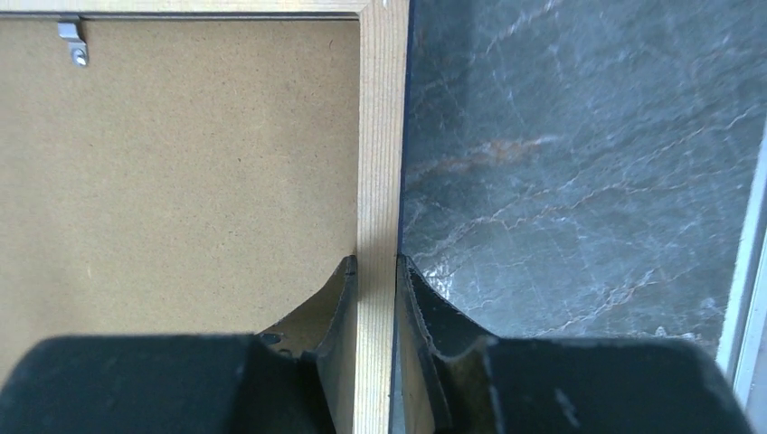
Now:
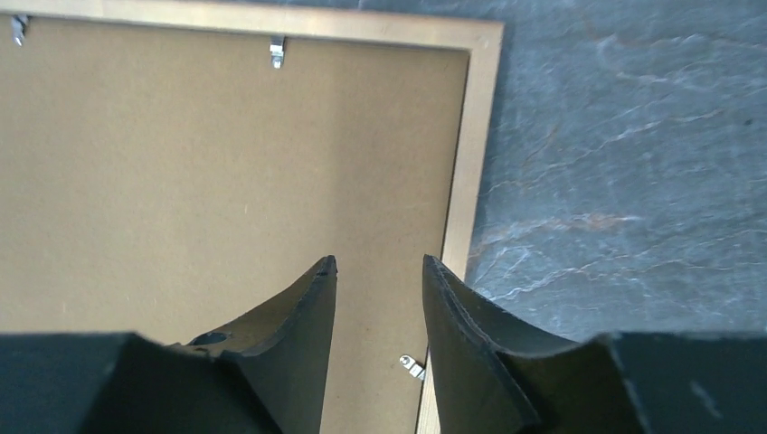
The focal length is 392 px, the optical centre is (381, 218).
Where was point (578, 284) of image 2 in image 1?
[493, 236]
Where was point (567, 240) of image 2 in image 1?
[469, 183]
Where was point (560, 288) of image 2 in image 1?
[471, 245]
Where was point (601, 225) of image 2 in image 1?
[509, 155]
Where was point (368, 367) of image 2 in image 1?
hidden
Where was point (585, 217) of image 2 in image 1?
[486, 148]
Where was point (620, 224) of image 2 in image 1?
[533, 150]
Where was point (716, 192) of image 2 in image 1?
[652, 84]
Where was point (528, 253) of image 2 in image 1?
[423, 207]
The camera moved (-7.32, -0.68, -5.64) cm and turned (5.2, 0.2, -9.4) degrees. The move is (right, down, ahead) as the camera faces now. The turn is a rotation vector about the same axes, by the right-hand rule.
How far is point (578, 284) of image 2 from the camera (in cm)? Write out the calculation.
Match in image 1: (493, 236)
Lens distortion: small
Corrected for the turn = (493, 236) rotated by (-5.2, -0.2, 9.4) degrees = (485, 290)
Parallax in x = 485 − 578 = -93 px
Pixels from centre = 485 − 381 = 104 px
Depth = (focal length × move right − pixels from centre × move ahead) ÷ parallax = (392 × (-7.32) − 104 × (-5.64)) ÷ (-93) = (-2869.44 − (-586.56)) ÷ (-93) = -2282.88 ÷ (-93) = 24.5 cm
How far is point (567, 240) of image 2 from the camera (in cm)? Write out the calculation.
Match in image 1: (469, 183)
Lens distortion: small
Corrected for the turn = (469, 183) rotated by (-5.2, -0.2, 9.4) degrees = (469, 233)
Parallax in x = 469 − 567 = -98 px
Pixels from centre = 469 − 381 = 88 px
Depth = (focal length × move right − pixels from centre × move ahead) ÷ parallax = (392 × (-7.32) − 88 × (-5.64)) ÷ (-98) = (-2869.44 − (-496.32)) ÷ (-98) = -2373.12 ÷ (-98) = 24.2 cm
